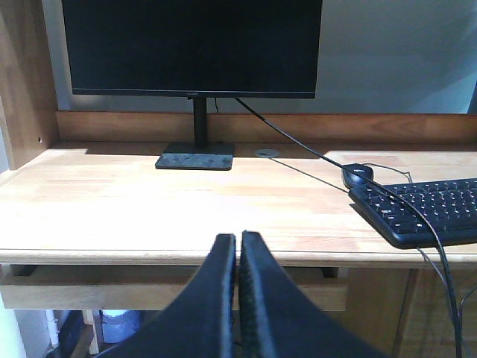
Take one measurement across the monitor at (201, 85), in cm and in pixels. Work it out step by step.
Real size ≈ 52.8 cm
Edges: (72, 85), (315, 85)
Apparent size = 315 − 72 = 243 px
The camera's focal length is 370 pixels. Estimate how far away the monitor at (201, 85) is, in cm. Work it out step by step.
Depth = focal length × real size ÷ apparent size = 370 × 52.8 ÷ 243 = 80.4 cm
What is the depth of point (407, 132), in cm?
101.2
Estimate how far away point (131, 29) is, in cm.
77.4
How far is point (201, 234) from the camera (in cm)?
57.5
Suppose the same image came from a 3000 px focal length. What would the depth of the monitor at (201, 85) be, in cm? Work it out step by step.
Depth = focal length × real size ÷ apparent size = 3000 × 52.8 ÷ 243 = 651.9 cm
